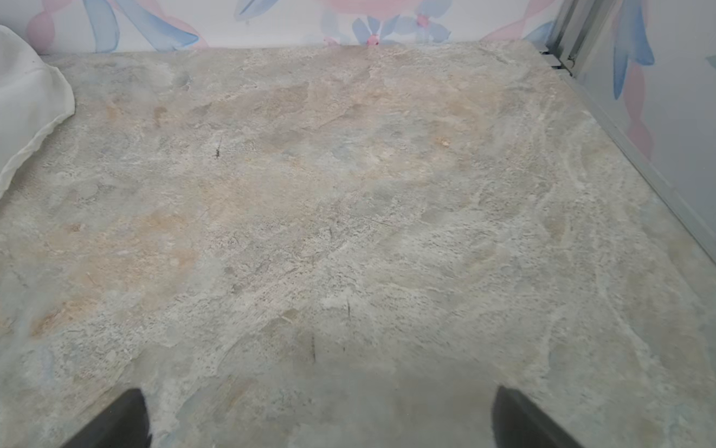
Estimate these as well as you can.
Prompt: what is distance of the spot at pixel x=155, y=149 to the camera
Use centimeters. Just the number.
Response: 26.7

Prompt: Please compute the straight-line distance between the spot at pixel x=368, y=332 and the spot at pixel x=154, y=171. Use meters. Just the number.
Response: 0.187

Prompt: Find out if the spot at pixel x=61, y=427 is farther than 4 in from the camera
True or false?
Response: True.

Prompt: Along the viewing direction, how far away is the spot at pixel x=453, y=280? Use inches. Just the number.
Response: 8.5

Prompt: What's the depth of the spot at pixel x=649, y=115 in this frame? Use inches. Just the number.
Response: 14.1

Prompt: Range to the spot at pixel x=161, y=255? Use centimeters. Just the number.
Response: 21.3

